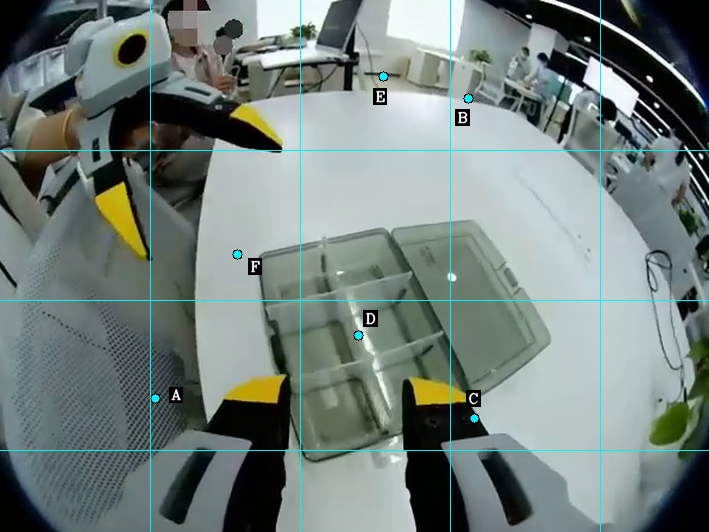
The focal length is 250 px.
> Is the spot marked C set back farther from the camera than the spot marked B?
no
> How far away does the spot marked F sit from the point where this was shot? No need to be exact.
0.25 m
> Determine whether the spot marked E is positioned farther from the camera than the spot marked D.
yes
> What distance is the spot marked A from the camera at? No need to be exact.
0.14 m
